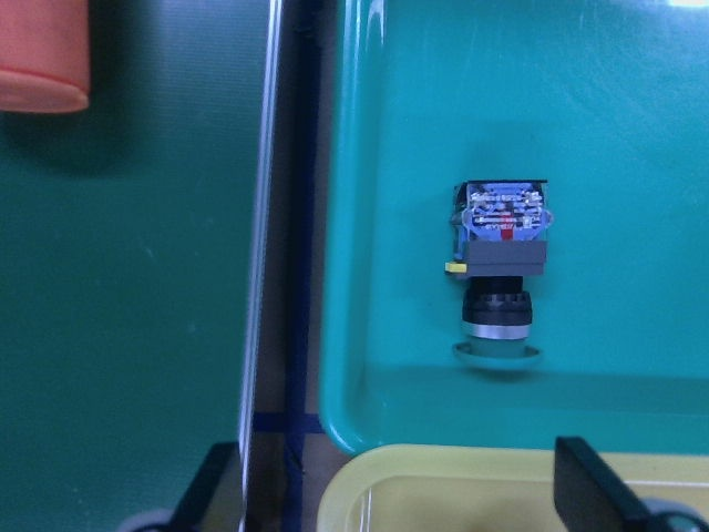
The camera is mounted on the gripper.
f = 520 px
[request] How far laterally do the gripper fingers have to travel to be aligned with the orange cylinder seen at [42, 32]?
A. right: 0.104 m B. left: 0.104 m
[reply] B.
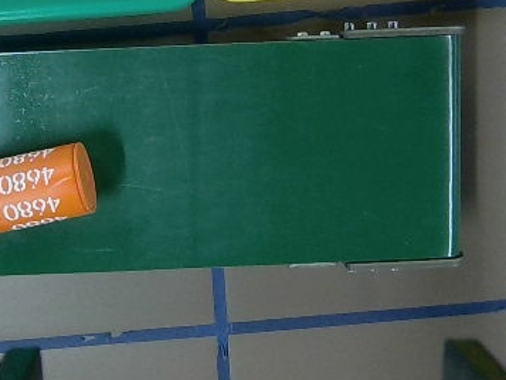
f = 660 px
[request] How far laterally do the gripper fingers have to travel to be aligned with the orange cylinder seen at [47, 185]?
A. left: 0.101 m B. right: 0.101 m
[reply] A.
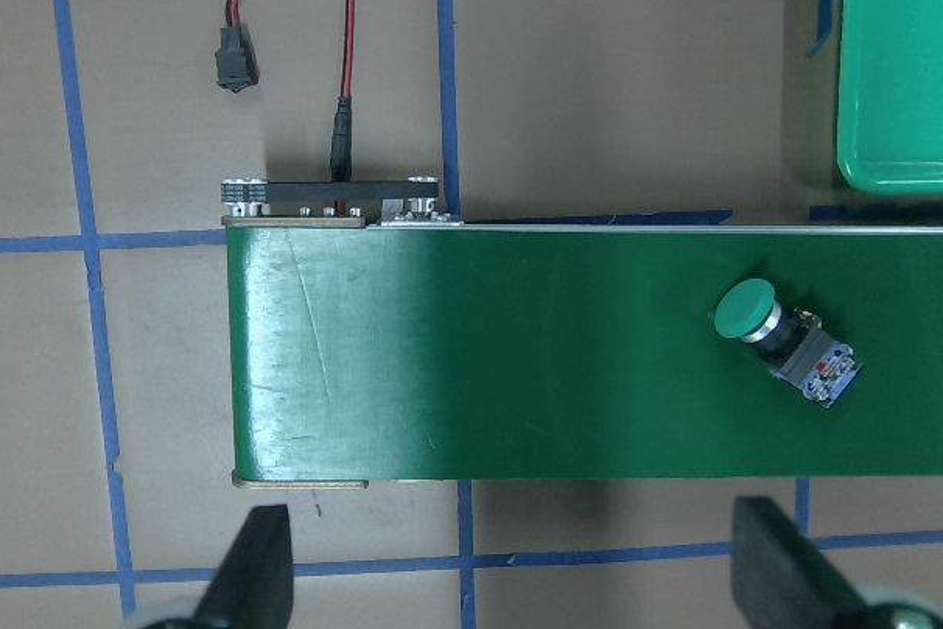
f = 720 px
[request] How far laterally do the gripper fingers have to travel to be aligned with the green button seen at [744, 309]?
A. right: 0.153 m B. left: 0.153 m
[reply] A.
